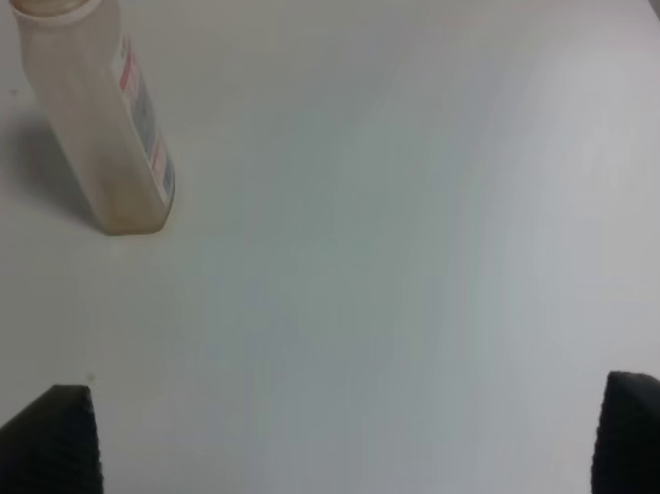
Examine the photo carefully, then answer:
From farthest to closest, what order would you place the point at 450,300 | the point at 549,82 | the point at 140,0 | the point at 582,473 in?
the point at 140,0, the point at 549,82, the point at 450,300, the point at 582,473

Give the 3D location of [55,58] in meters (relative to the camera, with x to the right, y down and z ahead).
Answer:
(-0.112, -0.076, 0.321)

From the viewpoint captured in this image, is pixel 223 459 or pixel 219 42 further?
pixel 219 42

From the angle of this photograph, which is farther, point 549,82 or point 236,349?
point 549,82

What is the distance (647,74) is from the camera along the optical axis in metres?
0.470

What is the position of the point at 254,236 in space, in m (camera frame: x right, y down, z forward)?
(-0.039, -0.005, 0.408)

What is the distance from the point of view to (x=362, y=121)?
0.458 meters

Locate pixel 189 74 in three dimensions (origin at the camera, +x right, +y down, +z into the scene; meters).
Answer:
(-0.088, -0.108, 0.491)

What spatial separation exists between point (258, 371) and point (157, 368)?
0.047 m

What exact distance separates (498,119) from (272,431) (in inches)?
8.90

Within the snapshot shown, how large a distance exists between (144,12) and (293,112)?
0.483 feet

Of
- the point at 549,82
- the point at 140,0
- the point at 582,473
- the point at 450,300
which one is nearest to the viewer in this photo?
the point at 582,473

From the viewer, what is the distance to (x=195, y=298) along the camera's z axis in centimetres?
38.5

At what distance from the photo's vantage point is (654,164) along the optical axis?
0.426 meters

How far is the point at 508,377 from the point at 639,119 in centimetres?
18.8

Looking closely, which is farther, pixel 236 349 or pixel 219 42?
pixel 219 42

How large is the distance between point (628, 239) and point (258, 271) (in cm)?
18.6

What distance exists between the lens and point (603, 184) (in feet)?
1.372

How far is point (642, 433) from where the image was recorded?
4.19 inches

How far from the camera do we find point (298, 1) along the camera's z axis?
532 mm

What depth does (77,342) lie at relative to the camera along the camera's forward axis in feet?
1.224

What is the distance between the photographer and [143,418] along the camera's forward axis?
13.65 inches

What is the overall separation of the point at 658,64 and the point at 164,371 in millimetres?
340
